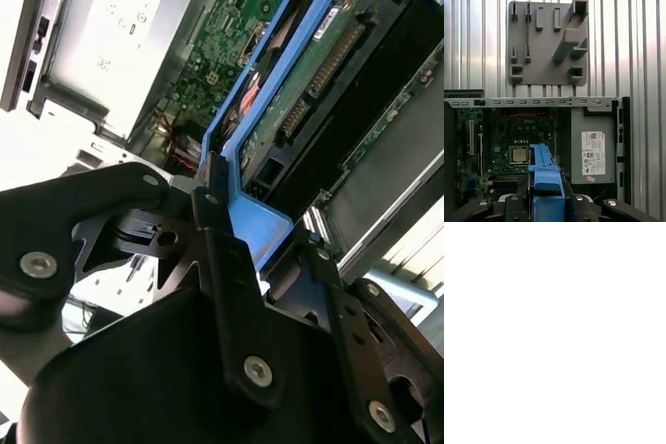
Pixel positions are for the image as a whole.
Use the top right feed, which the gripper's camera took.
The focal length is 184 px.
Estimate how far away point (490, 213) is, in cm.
10.3
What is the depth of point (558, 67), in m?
0.479
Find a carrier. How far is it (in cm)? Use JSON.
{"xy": [544, 171], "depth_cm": 14.2}
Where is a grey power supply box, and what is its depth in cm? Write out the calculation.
Location: (592, 148)
Endpoints: (587, 116), (587, 182)
Apparent span = 182 - 116 = 66 px
True span ≈ 11.9 cm
Depth = focal length · true span / apparent span = 184 · 11.9 / 66 = 33.2 cm
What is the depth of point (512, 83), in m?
0.474
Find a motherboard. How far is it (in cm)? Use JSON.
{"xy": [519, 148], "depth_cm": 45.7}
